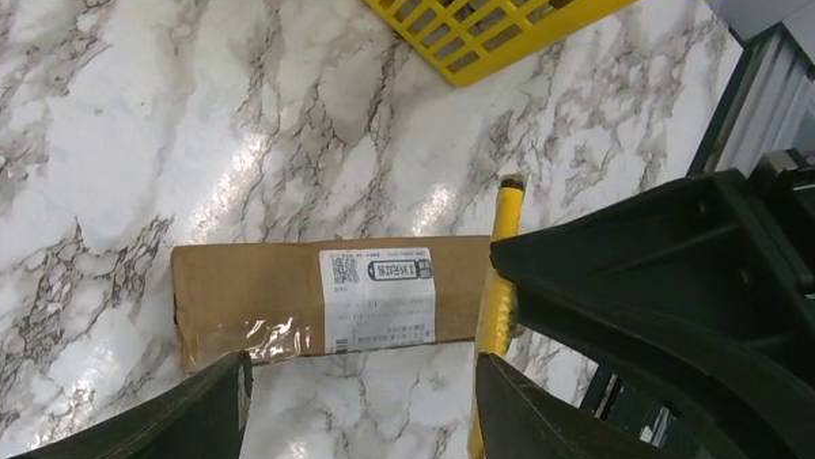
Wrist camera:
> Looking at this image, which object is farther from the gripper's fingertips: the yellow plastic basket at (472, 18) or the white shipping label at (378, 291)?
the yellow plastic basket
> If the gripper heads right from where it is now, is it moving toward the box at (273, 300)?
no
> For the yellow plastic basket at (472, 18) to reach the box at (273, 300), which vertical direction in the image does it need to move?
down
